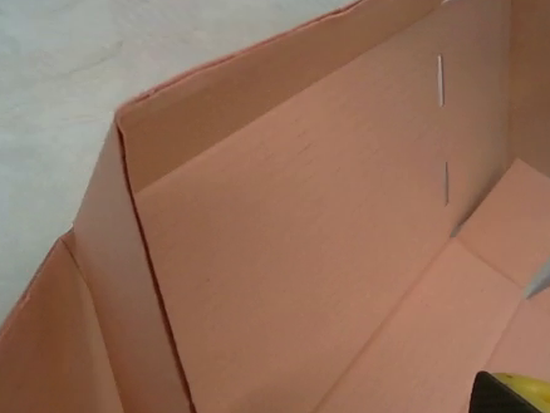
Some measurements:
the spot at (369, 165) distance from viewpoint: 16.6 cm
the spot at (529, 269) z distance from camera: 20.9 cm
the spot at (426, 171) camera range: 19.3 cm
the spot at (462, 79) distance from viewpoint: 19.8 cm
